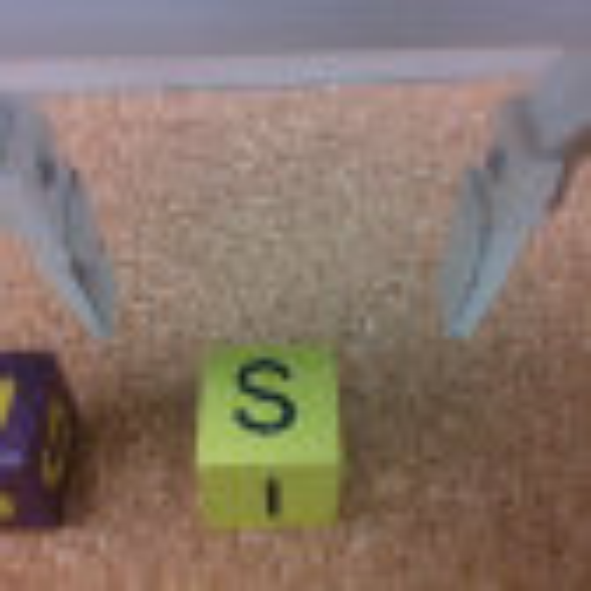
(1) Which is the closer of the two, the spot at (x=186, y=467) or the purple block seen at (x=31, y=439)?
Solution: purple block seen at (x=31, y=439)
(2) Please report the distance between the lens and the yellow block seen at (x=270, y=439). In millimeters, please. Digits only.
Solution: 173
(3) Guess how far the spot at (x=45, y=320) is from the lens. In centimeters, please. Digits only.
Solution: 23.9
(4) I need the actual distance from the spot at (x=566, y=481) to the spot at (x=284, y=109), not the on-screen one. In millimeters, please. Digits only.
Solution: 188
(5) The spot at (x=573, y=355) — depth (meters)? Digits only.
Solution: 0.232
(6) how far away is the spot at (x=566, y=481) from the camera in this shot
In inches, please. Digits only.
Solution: 8.0
